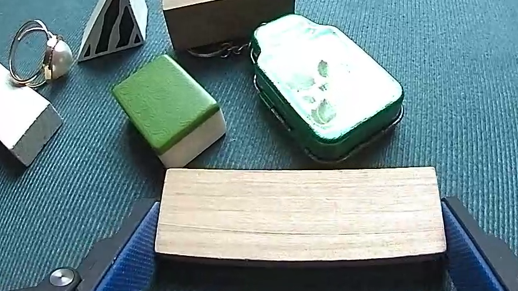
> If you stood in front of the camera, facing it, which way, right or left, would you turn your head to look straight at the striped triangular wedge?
right
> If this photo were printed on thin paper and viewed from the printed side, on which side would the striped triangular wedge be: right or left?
left
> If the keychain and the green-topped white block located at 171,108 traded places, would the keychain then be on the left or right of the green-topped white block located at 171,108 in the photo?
left
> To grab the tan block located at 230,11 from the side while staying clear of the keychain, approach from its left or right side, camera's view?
left
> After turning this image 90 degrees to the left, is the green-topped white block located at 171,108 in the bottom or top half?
bottom
